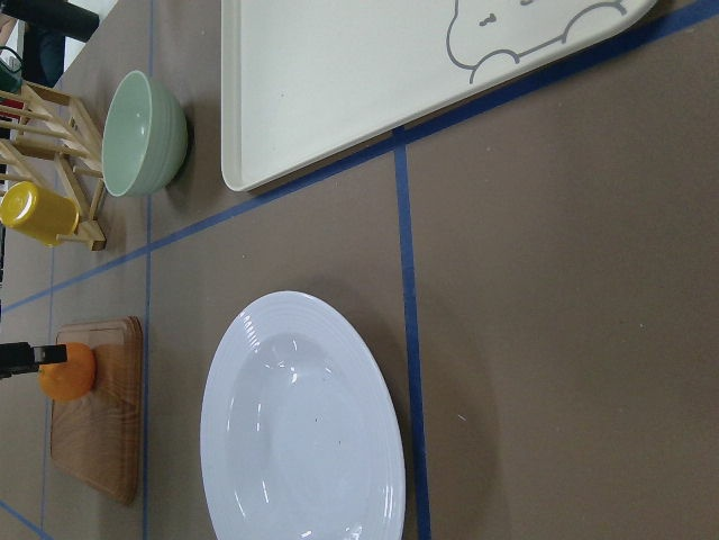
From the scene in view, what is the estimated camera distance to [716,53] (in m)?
0.220

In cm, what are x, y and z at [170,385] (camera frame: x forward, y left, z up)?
(55.7, 20.4, -12.6)

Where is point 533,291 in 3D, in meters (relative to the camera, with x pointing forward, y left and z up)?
(0.272, -0.091, -0.012)

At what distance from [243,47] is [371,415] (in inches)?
14.63

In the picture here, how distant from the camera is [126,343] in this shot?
2.023ft

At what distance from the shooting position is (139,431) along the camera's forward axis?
1.958 ft

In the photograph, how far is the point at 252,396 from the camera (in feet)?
1.342

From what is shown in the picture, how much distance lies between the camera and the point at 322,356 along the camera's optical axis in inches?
14.01

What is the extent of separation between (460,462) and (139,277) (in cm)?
47.9

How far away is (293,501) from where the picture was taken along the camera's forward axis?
37.7 centimetres

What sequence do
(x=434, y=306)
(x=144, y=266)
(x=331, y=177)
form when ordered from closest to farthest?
1. (x=434, y=306)
2. (x=331, y=177)
3. (x=144, y=266)

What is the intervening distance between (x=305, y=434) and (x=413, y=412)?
100mm

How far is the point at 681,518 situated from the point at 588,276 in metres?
0.110

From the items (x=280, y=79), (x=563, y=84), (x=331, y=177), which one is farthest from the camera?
(x=280, y=79)

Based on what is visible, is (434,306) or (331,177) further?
(331,177)

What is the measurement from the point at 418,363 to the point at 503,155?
0.438ft

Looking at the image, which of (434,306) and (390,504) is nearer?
(390,504)

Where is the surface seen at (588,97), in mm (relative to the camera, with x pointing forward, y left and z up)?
(259, -114, 85)

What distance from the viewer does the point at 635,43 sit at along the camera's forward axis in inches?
9.62

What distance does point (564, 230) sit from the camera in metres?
0.263

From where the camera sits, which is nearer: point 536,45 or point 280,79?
point 536,45

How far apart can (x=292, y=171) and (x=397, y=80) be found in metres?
0.123

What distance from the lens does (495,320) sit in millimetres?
286
